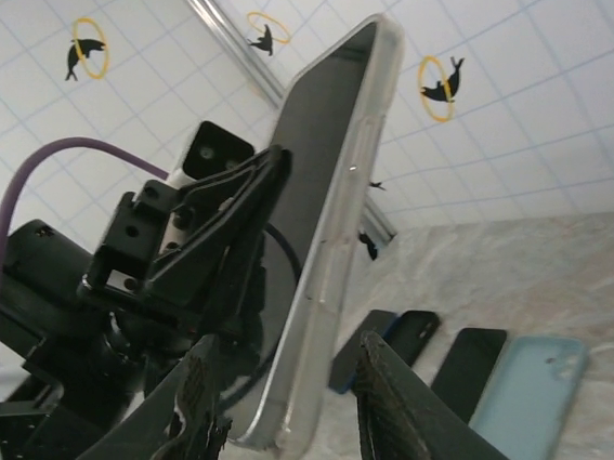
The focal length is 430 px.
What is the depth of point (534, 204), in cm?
62.8
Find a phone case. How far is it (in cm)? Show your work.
Pixel: (521, 411)
Edge pixels: (492, 375), (566, 410)
Apparent span = √((566 - 492)² + (410 - 375)²) = 82 px
Physical span ≈ 7.3 cm
Depth = focal length × physical span / apparent span = 430 × 7.3 / 82 = 38.3 cm
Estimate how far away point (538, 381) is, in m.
0.41
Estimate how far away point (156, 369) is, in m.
0.23
